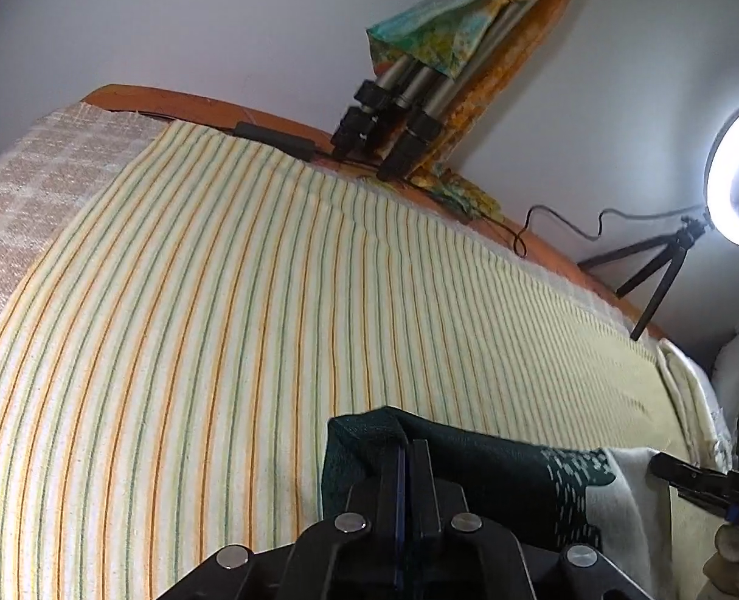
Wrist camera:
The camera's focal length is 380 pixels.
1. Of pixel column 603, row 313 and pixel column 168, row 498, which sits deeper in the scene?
pixel column 603, row 313
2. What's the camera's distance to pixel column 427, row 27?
21.7 cm
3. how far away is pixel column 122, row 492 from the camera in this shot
10.5 cm
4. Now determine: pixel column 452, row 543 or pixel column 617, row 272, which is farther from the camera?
pixel column 617, row 272
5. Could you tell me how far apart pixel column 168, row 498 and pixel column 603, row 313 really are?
48.0 cm
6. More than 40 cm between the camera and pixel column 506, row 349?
no
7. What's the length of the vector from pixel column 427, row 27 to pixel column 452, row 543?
29.5 cm
